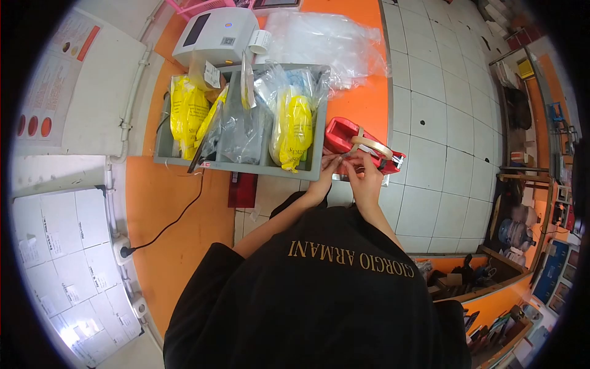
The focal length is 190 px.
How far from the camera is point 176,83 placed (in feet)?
1.098

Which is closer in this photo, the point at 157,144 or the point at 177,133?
the point at 177,133

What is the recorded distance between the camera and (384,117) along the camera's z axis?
18.51 inches

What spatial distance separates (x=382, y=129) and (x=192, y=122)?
1.608 ft

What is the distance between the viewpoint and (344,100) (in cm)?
48.1

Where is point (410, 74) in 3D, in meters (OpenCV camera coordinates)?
(0.986, -0.980, 1.233)

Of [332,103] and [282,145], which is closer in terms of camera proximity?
[282,145]

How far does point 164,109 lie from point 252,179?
40.01 inches

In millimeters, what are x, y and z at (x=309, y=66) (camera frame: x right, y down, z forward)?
(26, -284, 386)

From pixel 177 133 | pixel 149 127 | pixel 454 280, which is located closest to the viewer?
pixel 177 133

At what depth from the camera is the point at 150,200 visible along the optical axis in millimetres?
542

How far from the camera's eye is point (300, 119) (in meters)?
0.420

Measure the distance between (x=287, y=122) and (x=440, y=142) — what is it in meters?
1.594

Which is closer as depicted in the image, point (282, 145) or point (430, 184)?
point (282, 145)

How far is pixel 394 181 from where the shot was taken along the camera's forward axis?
1.344 m

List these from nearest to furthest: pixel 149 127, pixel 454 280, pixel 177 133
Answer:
pixel 177 133 → pixel 149 127 → pixel 454 280

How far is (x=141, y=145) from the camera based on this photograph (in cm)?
39.8

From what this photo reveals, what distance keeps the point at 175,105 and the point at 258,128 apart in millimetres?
223

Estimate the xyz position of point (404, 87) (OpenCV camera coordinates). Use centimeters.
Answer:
(88.6, -83.0, 124.8)

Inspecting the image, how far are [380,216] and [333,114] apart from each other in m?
0.294

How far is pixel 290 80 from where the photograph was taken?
1.343 ft

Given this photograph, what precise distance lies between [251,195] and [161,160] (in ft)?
3.262

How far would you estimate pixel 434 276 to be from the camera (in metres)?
1.065
